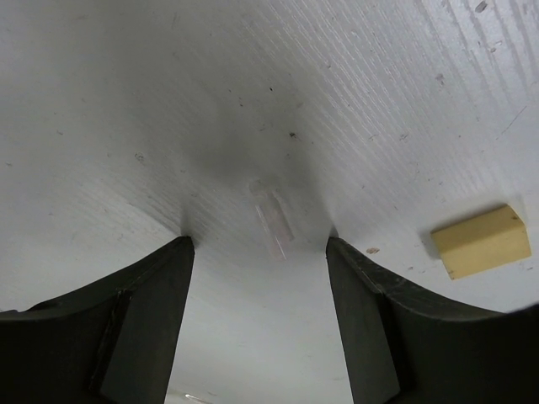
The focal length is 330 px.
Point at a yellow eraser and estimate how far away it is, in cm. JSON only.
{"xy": [481, 241], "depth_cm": 13.0}
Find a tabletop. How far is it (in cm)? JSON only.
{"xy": [126, 101], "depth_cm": 10.7}
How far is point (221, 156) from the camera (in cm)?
12.0
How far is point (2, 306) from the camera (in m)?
0.192
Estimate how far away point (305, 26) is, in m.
0.091
